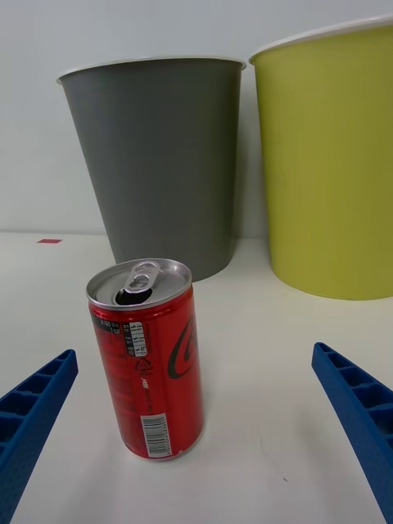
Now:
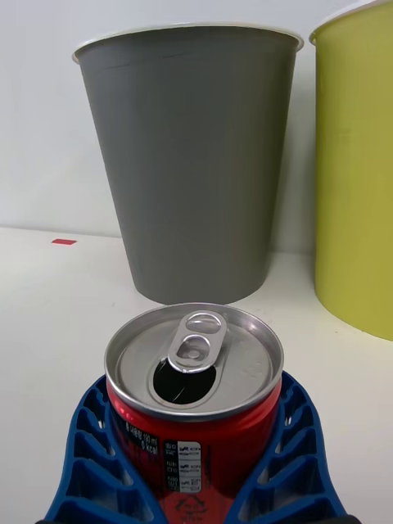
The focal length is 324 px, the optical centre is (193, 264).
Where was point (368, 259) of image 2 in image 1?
[304, 234]
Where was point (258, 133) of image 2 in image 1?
[212, 139]
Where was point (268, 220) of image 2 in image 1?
[229, 209]
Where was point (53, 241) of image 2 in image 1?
[39, 241]
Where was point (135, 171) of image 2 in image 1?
[114, 173]
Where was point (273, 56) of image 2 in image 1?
[220, 77]
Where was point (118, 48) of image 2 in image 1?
[95, 76]
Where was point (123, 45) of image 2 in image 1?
[99, 74]
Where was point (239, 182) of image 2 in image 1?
[200, 178]
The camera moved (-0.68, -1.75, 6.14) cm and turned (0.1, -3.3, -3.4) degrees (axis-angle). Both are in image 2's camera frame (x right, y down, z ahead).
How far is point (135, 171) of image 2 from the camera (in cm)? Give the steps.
Same point in image 1: (114, 173)
Lens distortion: small
Corrected for the turn = (114, 173) rotated by (-0.1, 3.3, 3.4) degrees = (139, 171)
Disparity in x = 139 - 135 = 4 px, too small to triangulate
Depth by eye: about 27.0 cm
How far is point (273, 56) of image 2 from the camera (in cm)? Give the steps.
Same point in image 1: (220, 77)
Lens distortion: too large to triangulate
Depth by eye: about 23.7 cm
